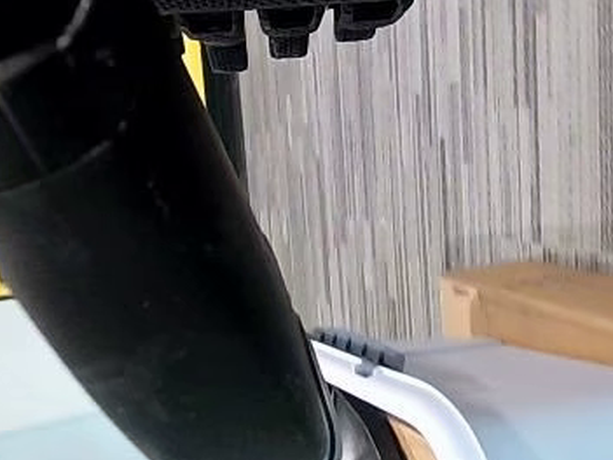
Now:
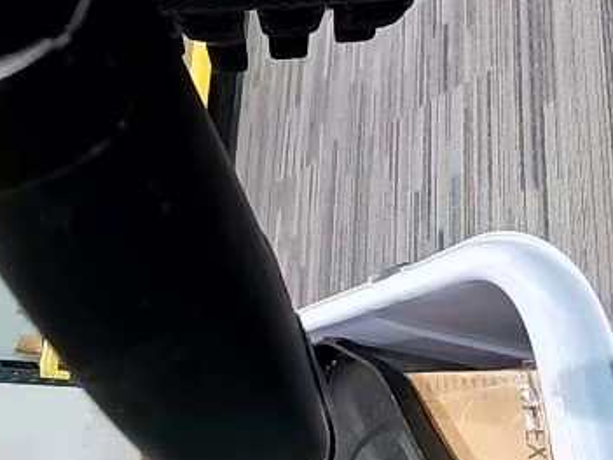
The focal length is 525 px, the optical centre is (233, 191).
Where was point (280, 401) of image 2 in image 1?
on the gripper
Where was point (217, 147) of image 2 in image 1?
on the gripper
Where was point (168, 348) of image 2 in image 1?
on the gripper
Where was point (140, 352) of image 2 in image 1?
on the gripper
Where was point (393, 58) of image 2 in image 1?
out of view
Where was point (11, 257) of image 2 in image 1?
on the gripper
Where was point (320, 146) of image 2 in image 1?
hidden
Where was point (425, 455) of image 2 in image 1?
out of view
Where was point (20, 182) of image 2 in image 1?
on the gripper
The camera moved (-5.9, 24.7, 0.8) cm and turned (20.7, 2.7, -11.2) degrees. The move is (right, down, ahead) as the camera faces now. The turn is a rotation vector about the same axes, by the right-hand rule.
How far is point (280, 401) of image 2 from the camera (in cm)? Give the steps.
Same point in image 1: it moves with the camera, so can't triangulate
Depth by eye ≈ 7.5 cm
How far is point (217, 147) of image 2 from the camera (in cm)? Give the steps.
Same point in image 1: it moves with the camera, so can't triangulate
Depth by eye ≈ 6.7 cm
